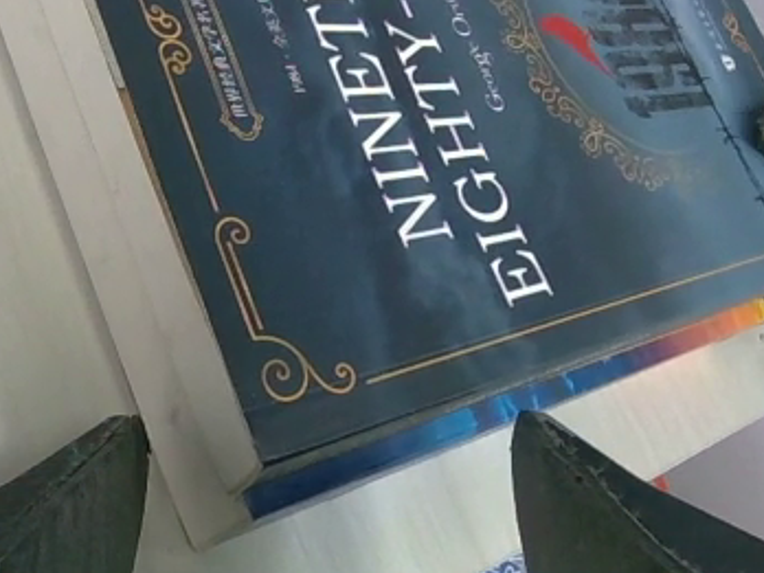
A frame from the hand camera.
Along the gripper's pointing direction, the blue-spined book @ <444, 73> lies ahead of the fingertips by 6.8 cm.
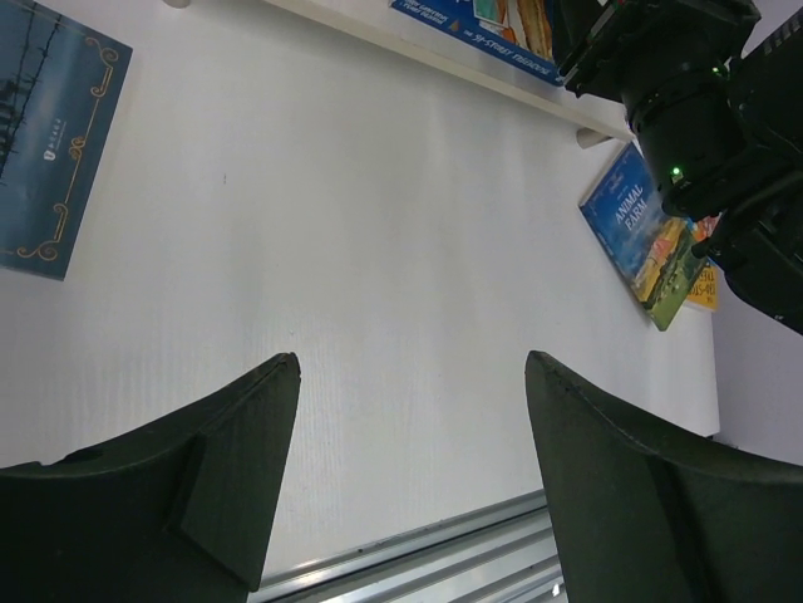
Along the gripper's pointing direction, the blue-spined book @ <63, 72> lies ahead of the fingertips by 18.9 cm.
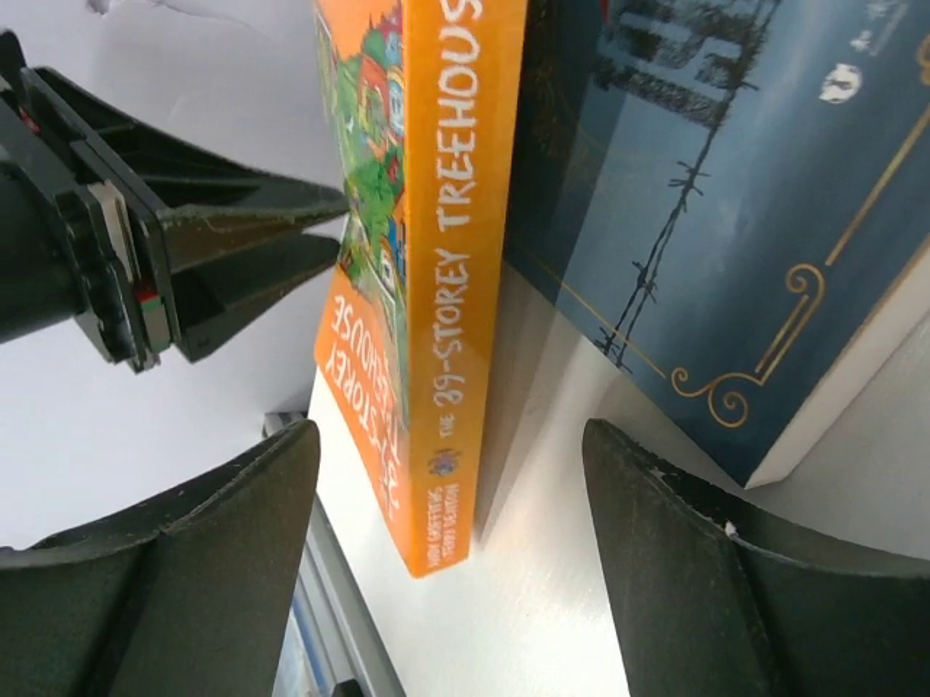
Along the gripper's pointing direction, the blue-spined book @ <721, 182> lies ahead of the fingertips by 0.7 cm.
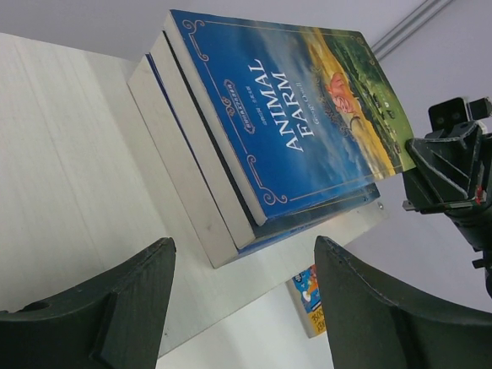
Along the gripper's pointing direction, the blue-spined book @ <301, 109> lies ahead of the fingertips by 11.5 cm.
